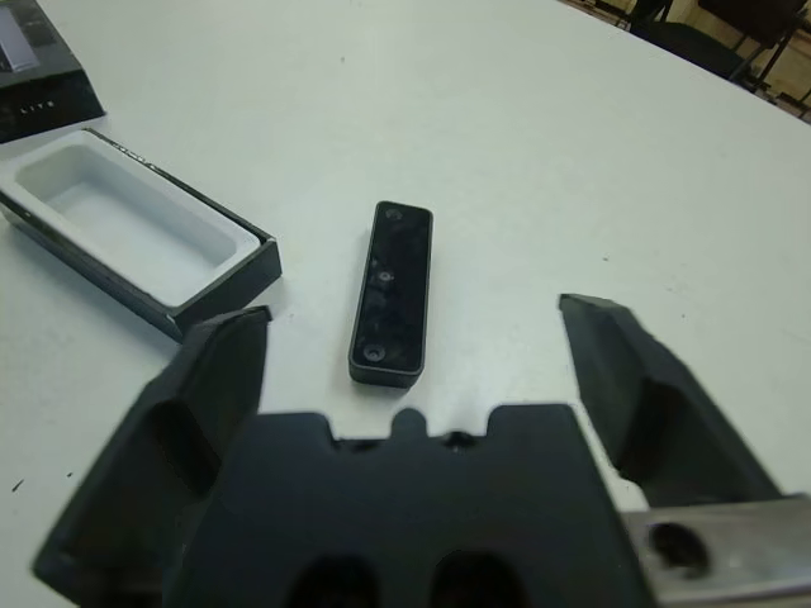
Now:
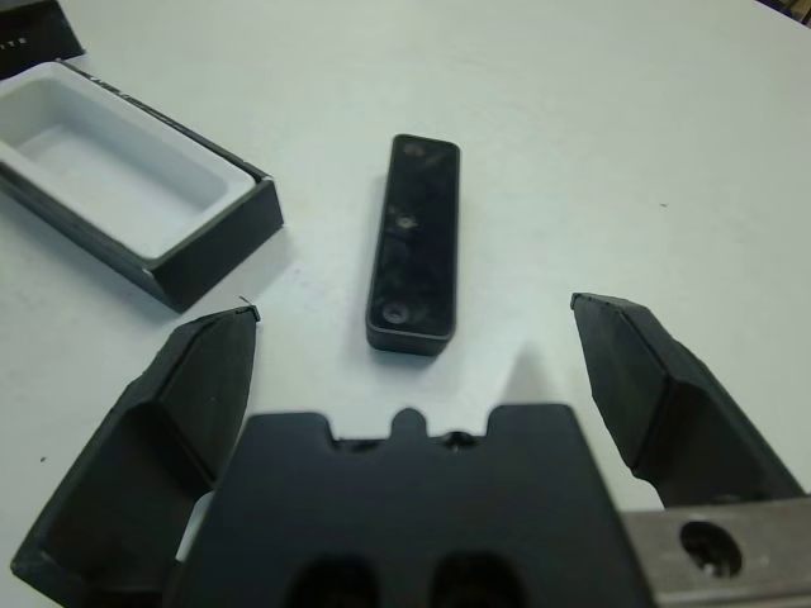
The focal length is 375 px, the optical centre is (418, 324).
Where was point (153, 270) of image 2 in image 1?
[175, 316]
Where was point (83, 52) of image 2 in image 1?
[104, 114]
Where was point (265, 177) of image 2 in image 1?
[269, 239]
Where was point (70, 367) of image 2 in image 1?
[95, 396]
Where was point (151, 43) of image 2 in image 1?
[166, 110]
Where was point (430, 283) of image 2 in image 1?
[403, 328]
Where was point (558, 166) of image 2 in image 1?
[516, 227]
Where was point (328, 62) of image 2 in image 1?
[322, 133]
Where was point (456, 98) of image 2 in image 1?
[432, 166]
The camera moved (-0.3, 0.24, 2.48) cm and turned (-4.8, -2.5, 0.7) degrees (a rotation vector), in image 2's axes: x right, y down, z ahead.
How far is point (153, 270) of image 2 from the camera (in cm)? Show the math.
In image 1: (175, 316)
Lens distortion: small
Corrected for the turn = (175, 316) rotated by (4.8, 2.5, -0.7) degrees = (196, 288)
Shift in x = 196 - 153 = 43 px
Pixels from centre = 196 - 418 = -222 px
Depth = (focal length · move right - pixels from centre · move ahead) / shift = (375 · (-0.3) - (-222) · 2.48) / 43 = (-112.5 - (-550.56)) / 43 = 438.06 / 43 = 10.2 cm
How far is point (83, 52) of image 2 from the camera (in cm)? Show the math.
In image 1: (104, 114)
Lens distortion: too large to triangulate
Depth ≈ 17.1 cm
